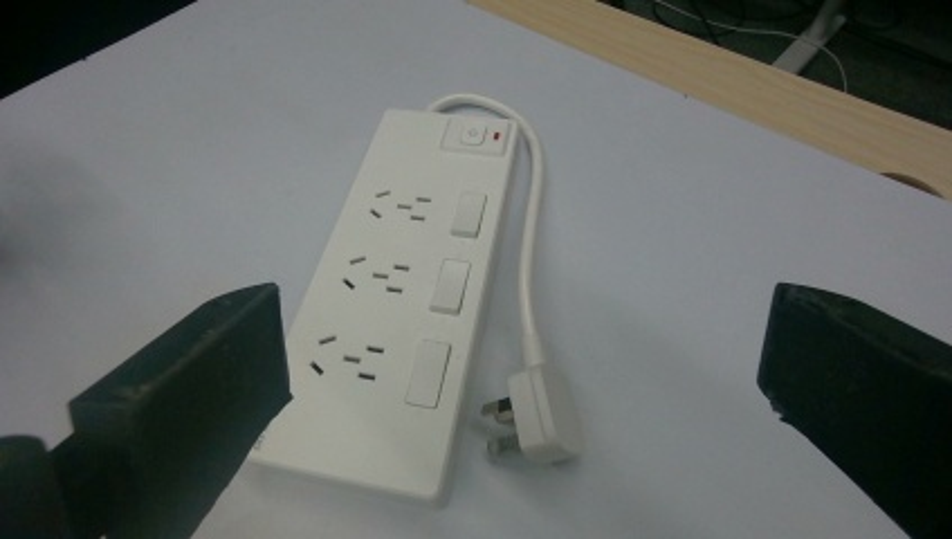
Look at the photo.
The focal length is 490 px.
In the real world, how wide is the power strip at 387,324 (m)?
0.085 m

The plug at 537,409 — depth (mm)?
192 mm

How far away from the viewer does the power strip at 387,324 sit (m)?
0.225 m

